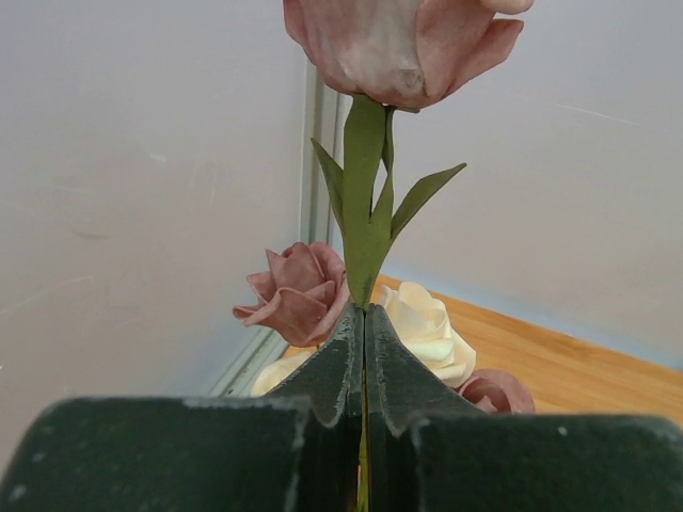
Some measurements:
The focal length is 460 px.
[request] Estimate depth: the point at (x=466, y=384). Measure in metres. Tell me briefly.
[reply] From the lens, the point at (x=466, y=384) is about 0.173 metres away.
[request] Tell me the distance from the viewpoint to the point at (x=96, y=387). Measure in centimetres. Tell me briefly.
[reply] The distance between the lens and the point at (x=96, y=387) is 31.3 centimetres.
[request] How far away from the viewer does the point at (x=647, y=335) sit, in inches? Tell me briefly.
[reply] From the viewpoint of this photo, the point at (x=647, y=335) is 18.4 inches away.
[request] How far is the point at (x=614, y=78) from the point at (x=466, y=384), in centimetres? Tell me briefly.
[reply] A string stretched from the point at (x=614, y=78) to the point at (x=466, y=384) would measure 32.3 centimetres.
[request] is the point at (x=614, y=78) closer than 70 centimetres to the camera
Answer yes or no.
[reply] yes
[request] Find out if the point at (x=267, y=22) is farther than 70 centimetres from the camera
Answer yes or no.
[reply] no
